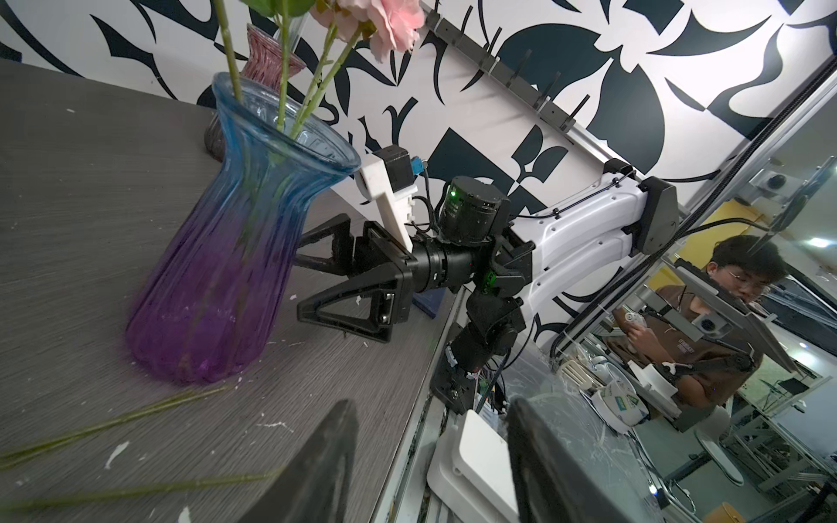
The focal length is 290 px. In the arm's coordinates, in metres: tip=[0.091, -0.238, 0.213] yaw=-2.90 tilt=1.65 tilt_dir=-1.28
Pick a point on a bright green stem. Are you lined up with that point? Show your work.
Bright green stem: pixel (236, 88)
Going straight down, the gripper lands: below the image
Error right in the image ~ -0.156 m
Error up in the image ~ 0.137 m
Image right, in the arm's axes = (cos(yaw), sin(yaw)) = (cos(-2.90), sin(-2.90)) = (-0.971, -0.239)
Image up, in the arm's axes = (-sin(yaw), cos(yaw)) = (0.239, -0.971)
Move = error right * image right + error up * image up = -0.156 * (-0.971, -0.239) + 0.137 * (0.239, -0.971) = (0.184, -0.096) m
New position = tip + move = (0.091, -0.238) + (0.184, -0.096) = (0.275, -0.334) m
Length of the move = sqrt(0.184**2 + (-0.096)**2) = 0.208 m
Lined up (within 0.02 m)? 0.208 >= 0.02, so no
